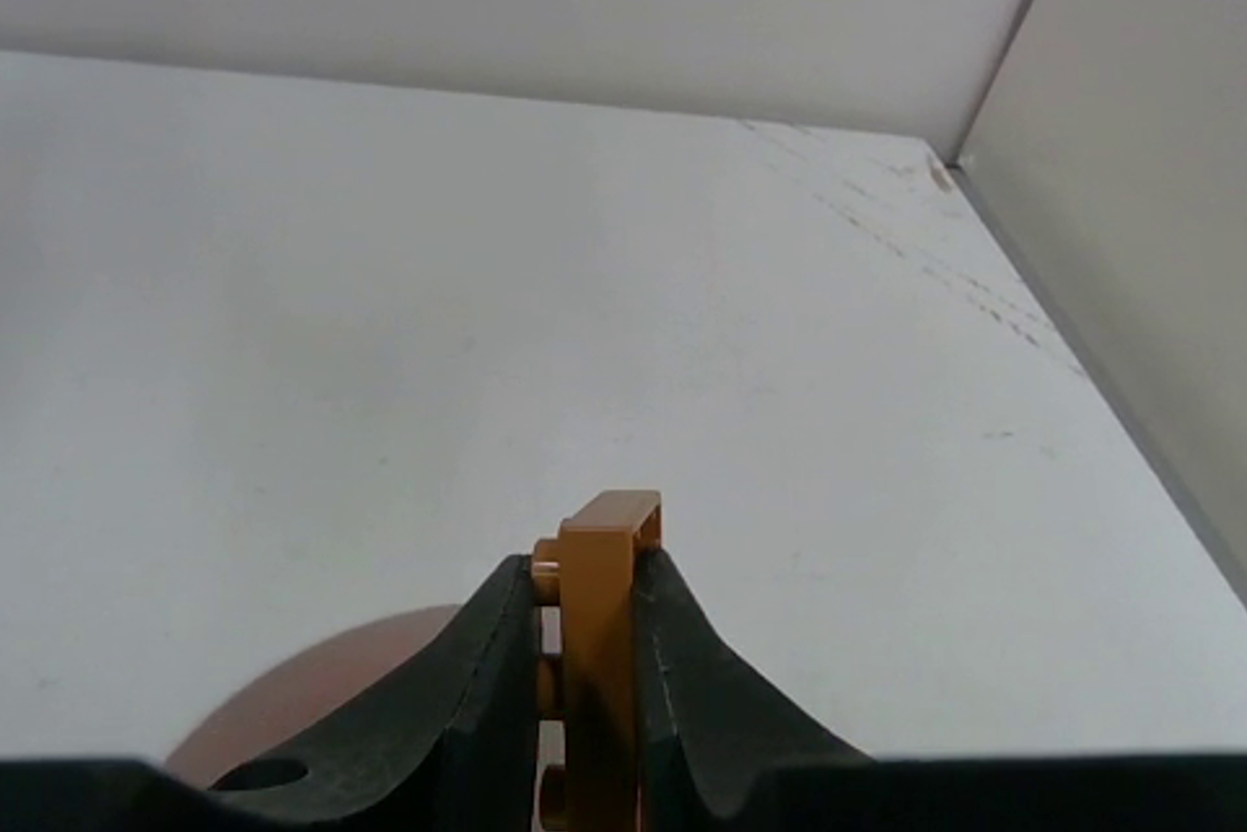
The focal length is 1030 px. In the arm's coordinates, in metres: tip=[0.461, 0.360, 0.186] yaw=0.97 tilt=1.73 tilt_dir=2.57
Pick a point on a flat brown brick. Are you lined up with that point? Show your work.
Flat brown brick: pixel (610, 724)
Spot straight below the gripper: (591, 577)
Gap right in the image: about 0.004 m
Gap up in the image: about -0.023 m
Image right, in the arm's axes = (cos(yaw), sin(yaw)) = (cos(0.97), sin(0.97)) = (0.565, 0.825)
Image up, in the arm's axes = (-sin(yaw), cos(yaw)) = (-0.825, 0.565)
Move = gap right * image right + gap up * image up = 0.004 * (0.565, 0.825) + (-0.023) * (-0.825, 0.565) = (0.021, -0.010) m
New position = tip + move = (0.461, 0.360) + (0.021, -0.010) = (0.482, 0.350) m
Length of the move = sqrt(0.021^2 + (-0.010)^2) = 0.023 m
Lined up (within 0.02 m)? 0.023 >= 0.02, so no
